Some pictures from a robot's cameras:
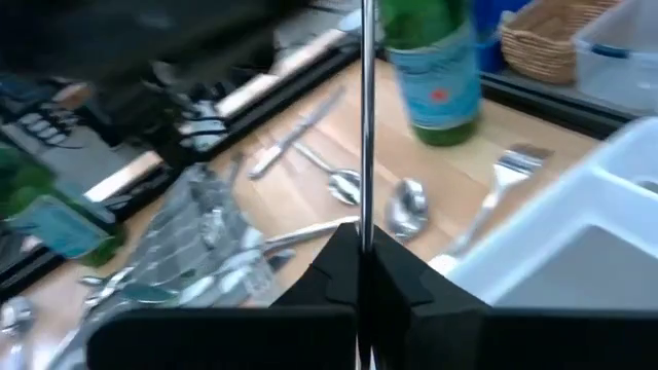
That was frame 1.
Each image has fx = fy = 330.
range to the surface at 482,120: 374 millimetres.
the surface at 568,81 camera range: 1523 millimetres.
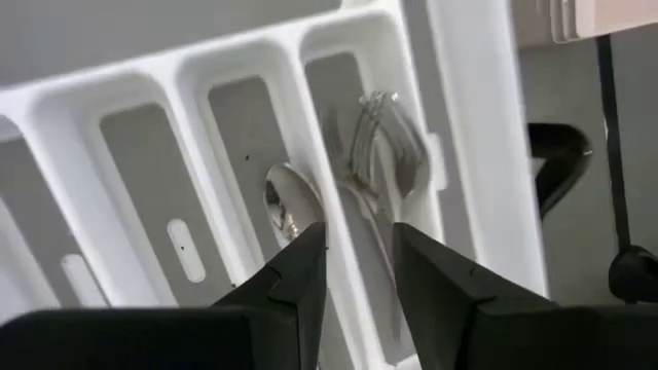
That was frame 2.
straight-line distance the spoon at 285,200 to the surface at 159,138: 80 millimetres.
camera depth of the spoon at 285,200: 192 millimetres.
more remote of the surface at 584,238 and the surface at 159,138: The surface at 584,238.
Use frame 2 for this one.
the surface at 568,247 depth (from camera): 1461 millimetres.
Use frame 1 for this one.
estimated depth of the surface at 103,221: 467 millimetres.
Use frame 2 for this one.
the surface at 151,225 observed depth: 195 millimetres.
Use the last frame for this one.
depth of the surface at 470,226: 254 millimetres.
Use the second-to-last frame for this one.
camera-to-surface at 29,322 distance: 455 millimetres.
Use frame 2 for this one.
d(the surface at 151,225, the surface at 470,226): 220 millimetres.
